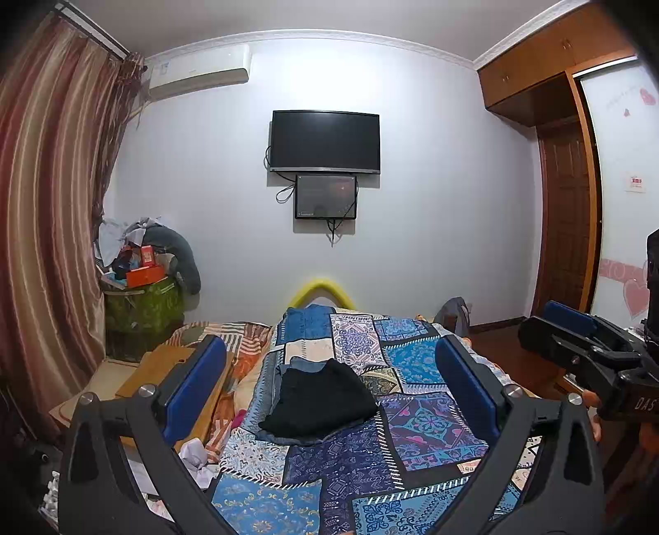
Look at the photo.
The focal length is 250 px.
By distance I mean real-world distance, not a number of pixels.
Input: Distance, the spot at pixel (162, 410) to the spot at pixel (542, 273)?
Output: It comes to 269.9 cm.
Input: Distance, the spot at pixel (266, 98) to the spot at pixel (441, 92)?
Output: It comes to 137.7 cm.
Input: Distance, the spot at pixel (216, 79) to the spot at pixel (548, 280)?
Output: It comes to 325.6 cm.
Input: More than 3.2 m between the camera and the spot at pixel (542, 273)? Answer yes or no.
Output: no
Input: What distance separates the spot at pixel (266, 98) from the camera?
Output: It's 146.4 cm away.
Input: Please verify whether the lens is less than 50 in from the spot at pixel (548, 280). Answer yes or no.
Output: no
